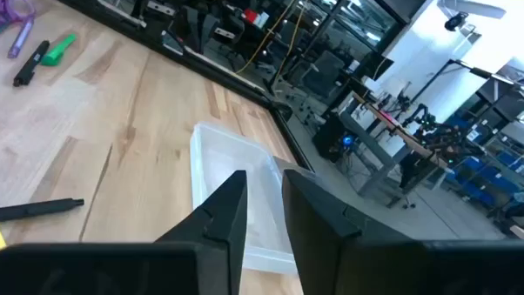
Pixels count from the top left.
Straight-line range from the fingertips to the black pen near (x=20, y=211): 0.203 m.
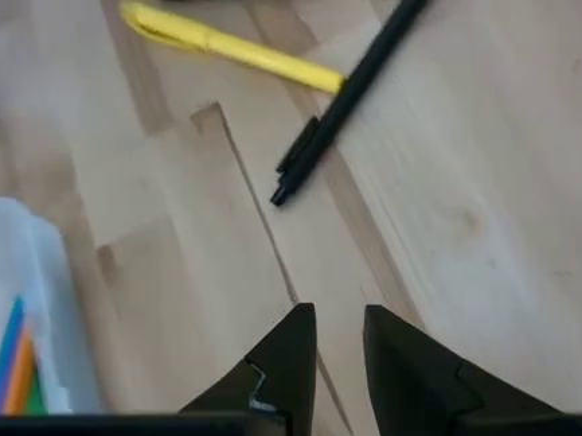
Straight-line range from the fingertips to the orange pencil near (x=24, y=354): 0.156 m.
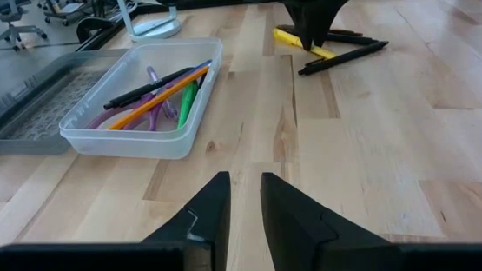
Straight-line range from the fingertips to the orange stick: 0.210 m.
